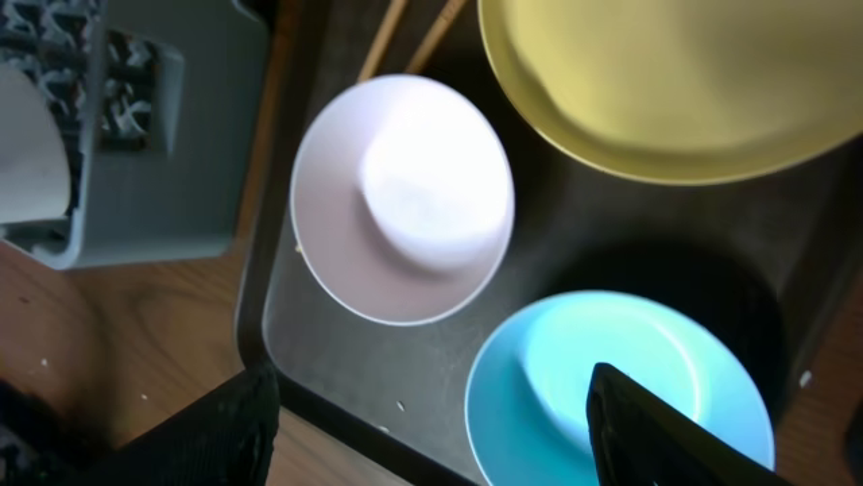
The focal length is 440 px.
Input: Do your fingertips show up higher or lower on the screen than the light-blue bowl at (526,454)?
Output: higher
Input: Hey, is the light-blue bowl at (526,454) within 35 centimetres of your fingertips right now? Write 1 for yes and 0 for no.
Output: 1
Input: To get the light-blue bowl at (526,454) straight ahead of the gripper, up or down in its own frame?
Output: down
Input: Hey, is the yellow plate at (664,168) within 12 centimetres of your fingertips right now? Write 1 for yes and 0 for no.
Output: 0
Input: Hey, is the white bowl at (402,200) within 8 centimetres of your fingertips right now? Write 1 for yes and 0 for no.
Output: 0
